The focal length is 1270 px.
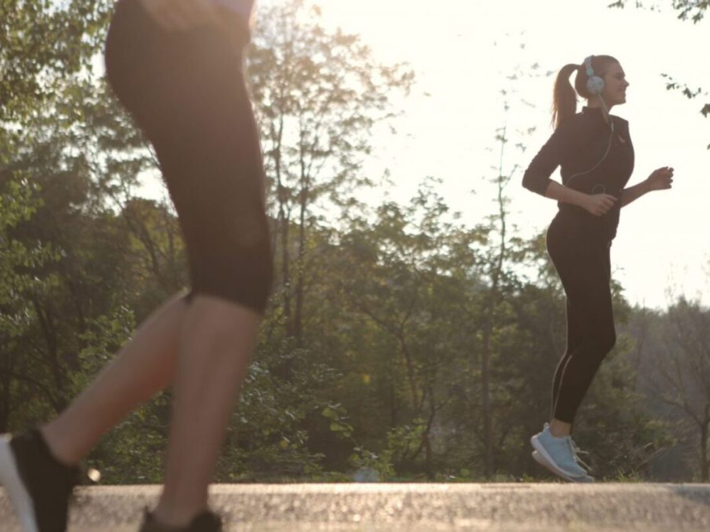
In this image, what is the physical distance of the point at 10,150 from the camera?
19.9m

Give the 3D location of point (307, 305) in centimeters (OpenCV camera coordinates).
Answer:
(-184, 151, 4908)

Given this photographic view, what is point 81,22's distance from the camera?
16636 mm

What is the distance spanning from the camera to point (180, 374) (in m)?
2.51

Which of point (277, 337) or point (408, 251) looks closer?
point (277, 337)

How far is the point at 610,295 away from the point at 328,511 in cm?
226

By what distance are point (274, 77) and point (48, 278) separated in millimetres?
12947

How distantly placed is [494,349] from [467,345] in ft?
4.50

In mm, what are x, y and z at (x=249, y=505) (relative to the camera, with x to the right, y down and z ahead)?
(-341, 774, 4100)

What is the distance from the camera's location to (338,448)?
143ft

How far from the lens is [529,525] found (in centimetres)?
371

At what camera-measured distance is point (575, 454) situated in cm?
581

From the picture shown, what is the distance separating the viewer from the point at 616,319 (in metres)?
54.7

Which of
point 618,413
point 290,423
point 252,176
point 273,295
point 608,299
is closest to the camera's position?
point 252,176

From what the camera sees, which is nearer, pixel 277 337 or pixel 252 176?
pixel 252 176

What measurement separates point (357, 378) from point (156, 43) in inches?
2016

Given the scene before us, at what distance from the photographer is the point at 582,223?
559cm

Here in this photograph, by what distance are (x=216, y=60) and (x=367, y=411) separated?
52169 millimetres

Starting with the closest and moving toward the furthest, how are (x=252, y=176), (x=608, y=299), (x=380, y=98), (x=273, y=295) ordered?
(x=252, y=176) → (x=608, y=299) → (x=273, y=295) → (x=380, y=98)

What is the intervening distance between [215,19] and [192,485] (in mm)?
941

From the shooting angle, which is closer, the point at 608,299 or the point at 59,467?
the point at 59,467

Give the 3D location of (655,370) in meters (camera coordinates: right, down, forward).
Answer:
(15.12, 5.25, 63.80)

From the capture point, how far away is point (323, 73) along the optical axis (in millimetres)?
38883
